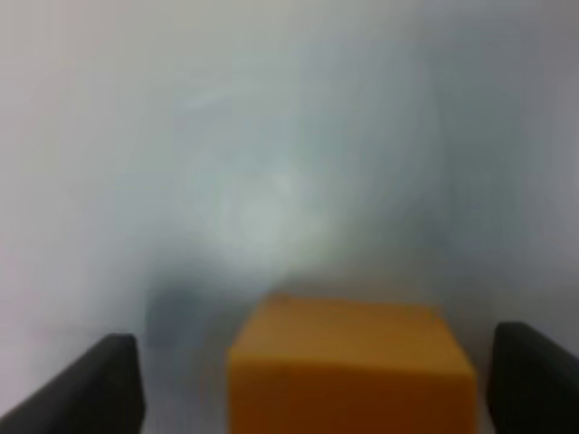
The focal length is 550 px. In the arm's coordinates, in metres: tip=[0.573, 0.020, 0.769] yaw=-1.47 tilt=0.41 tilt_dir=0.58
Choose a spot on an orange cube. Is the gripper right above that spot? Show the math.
Orange cube: at (352, 371)
Where the gripper would land: (302, 354)
Error right in the image ≈ 0.013 m
Error up in the image ≈ 0.006 m, after correcting for the viewing angle (in raw pixels, the point is below the landing spot)
Image right, in the arm's axes = (cos(yaw), sin(yaw)) = (cos(-1.47), sin(-1.47)) = (0.101, -0.995)
Image up, in the arm's axes = (-sin(yaw), cos(yaw)) = (0.995, 0.101)
Move = error right * image right + error up * image up = 0.013 * (0.101, -0.995) + 0.006 * (0.995, 0.101) = (0.007, -0.012) m
Goal = tip + move = (0.573, 0.020) + (0.007, -0.012) = (0.580, 0.008) m
Distance to move = sqrt(0.007^2 + (-0.012)^2) = 0.014 m
Lined up (within 0.02 m)? 0.014 < 0.02, so yes
